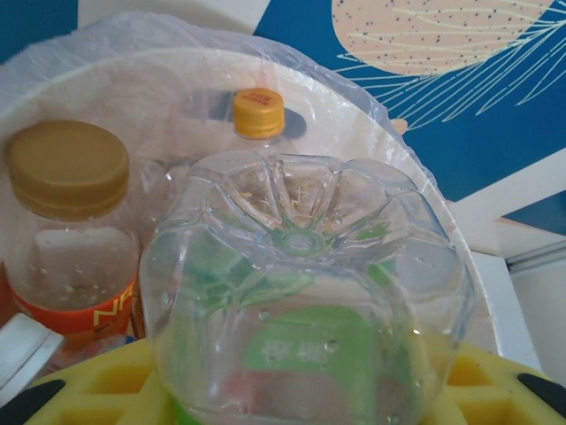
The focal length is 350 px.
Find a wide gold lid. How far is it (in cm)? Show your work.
Position in the image: (69, 168)
Endpoints: (67, 120), (67, 220)
Size in pixels = 220 − 120 = 100 px
Actual size ≈ 4.0 cm
Distance = focal length × actual size ÷ size in pixels = 350 × 4.0 ÷ 100 = 14.0 cm
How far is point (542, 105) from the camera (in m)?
0.370
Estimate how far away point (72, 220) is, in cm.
13.2
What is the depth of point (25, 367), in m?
0.134
